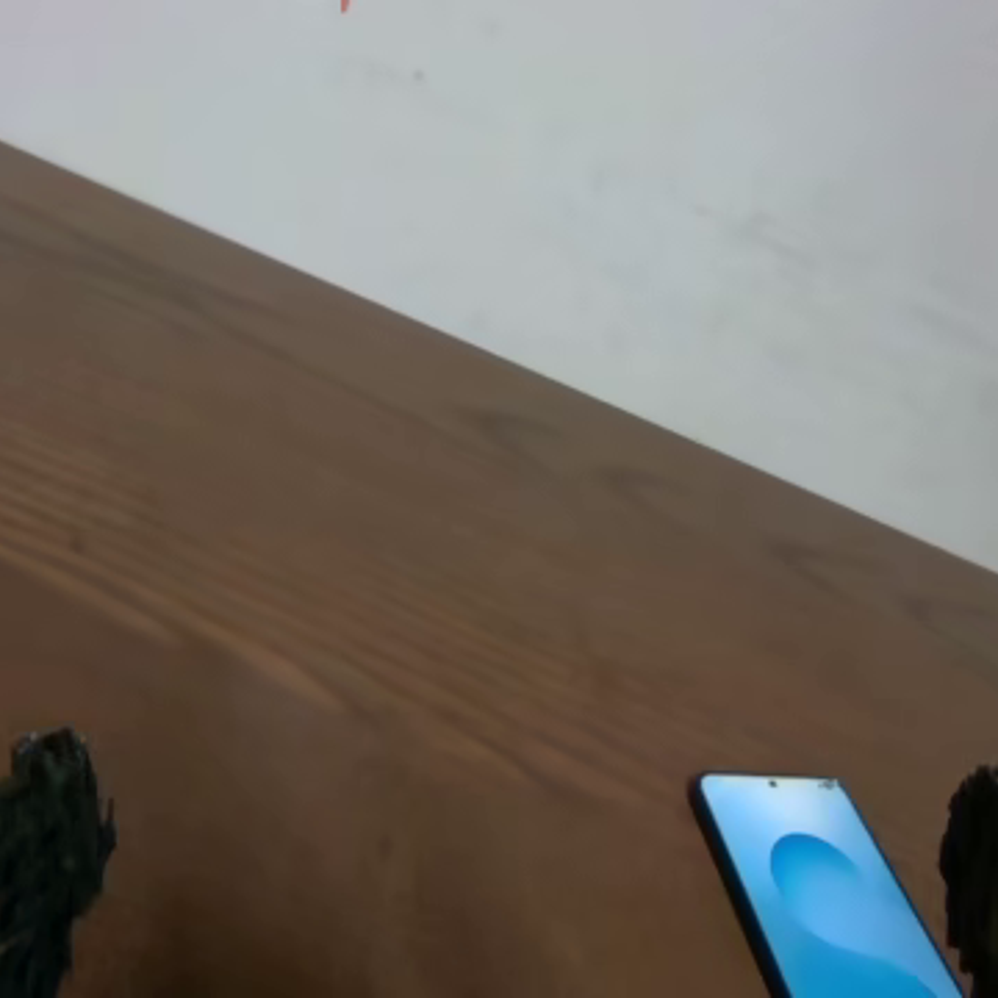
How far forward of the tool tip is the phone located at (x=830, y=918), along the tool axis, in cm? About 15 centimetres.
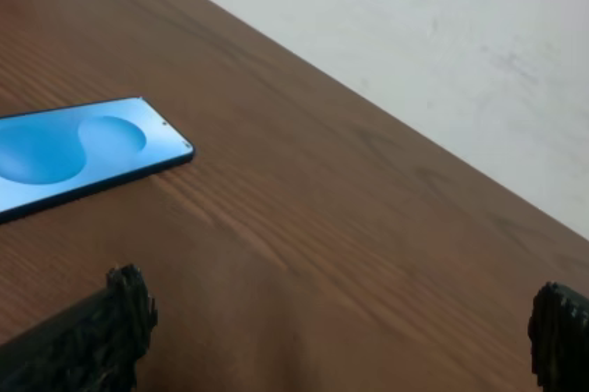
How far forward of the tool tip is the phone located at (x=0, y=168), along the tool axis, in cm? About 16 centimetres.
